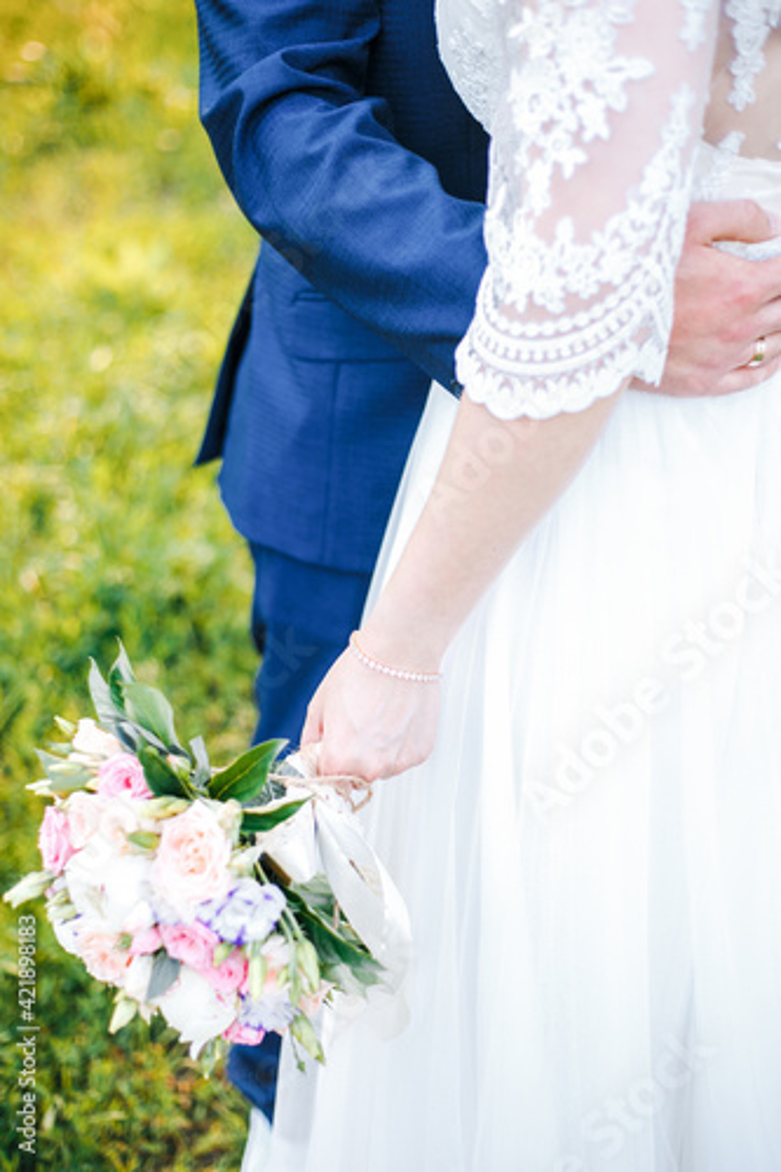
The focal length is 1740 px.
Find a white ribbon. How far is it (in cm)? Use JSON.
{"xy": [341, 866], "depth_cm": 116.1}
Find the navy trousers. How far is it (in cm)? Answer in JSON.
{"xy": [284, 694], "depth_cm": 151.8}
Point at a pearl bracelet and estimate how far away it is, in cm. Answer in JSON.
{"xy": [392, 671], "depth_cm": 115.2}
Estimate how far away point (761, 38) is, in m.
1.049
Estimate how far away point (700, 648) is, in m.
1.181
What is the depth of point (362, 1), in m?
1.188
